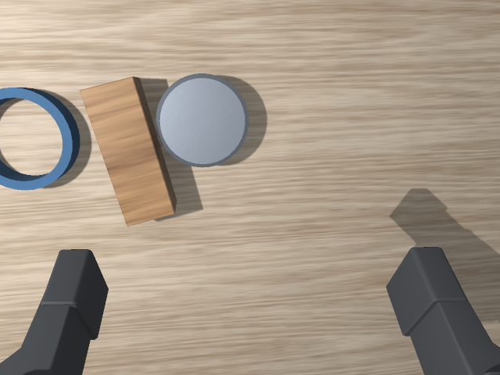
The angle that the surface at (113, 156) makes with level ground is 0 deg.
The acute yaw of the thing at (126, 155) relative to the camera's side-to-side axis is 77 deg.
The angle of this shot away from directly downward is 17 deg.
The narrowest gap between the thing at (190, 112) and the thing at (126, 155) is 0.2 in.
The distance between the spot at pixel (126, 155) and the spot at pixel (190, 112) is 2.7 in.
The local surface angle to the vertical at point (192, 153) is 90 deg.
